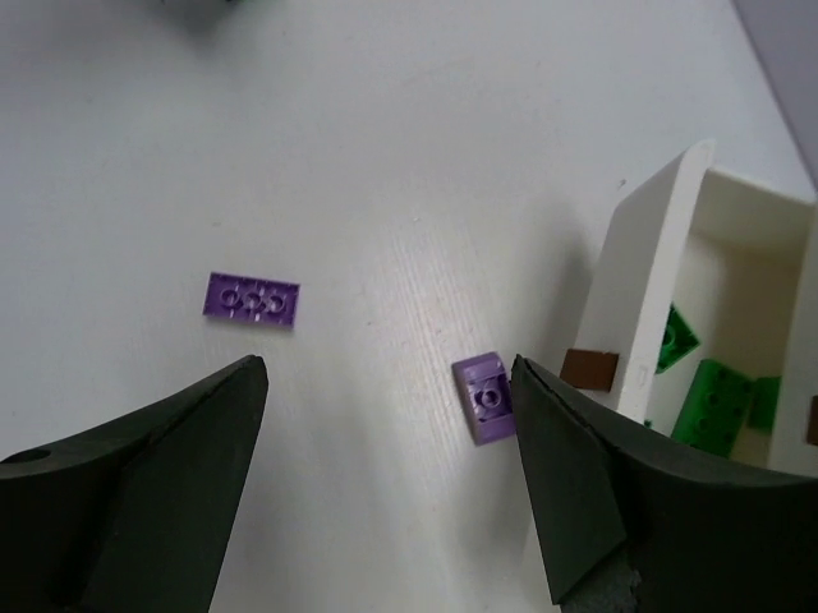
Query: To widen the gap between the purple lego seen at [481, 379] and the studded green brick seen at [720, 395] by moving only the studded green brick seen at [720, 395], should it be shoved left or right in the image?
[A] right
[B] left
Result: A
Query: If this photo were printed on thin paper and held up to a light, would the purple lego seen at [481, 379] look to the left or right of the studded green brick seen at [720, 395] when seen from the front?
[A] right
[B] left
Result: B
